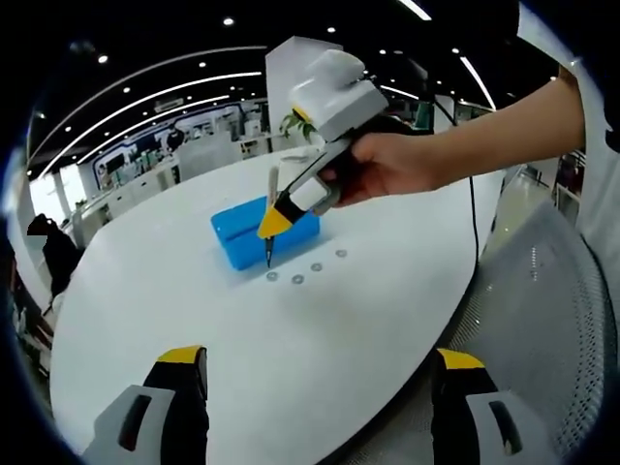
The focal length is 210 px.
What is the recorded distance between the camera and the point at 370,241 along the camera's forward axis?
330 millimetres

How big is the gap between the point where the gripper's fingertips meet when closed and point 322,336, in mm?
92

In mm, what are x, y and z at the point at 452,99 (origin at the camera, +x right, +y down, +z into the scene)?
(3509, -4009, 3432)

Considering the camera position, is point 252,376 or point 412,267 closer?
point 252,376

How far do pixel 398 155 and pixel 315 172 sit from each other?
0.071 m

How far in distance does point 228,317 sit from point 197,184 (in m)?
0.742

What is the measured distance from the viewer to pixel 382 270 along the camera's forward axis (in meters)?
0.275

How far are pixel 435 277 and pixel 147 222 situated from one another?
780mm

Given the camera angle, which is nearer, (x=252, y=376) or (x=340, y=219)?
(x=252, y=376)

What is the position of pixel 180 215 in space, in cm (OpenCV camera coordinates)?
(-40.5, -10.0, 48.4)

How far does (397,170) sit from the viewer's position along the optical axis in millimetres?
165

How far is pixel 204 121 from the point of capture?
3.447m

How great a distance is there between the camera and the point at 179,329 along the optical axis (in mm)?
203

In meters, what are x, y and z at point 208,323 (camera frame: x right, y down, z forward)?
(-0.139, 0.091, 0.215)

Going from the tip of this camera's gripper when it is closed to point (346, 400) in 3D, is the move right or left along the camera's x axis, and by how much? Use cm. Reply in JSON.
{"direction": "right", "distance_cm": 1.9}

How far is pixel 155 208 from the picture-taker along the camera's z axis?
0.578 m

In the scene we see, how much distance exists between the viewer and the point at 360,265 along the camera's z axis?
286 mm

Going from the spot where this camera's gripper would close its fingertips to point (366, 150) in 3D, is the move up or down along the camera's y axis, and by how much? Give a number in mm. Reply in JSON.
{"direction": "up", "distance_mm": 140}

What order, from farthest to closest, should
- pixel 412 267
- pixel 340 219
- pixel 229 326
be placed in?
pixel 340 219
pixel 412 267
pixel 229 326

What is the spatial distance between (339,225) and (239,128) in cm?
346.9

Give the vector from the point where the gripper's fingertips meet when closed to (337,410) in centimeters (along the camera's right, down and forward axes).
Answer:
(1.1, 8.1, 2.2)

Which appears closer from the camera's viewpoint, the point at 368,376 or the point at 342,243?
the point at 368,376

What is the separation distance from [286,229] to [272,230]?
0.015m

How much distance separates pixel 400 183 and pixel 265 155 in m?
1.039

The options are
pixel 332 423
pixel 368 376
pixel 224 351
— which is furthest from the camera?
pixel 224 351

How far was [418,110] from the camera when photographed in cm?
145.8

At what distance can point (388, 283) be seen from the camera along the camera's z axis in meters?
0.255
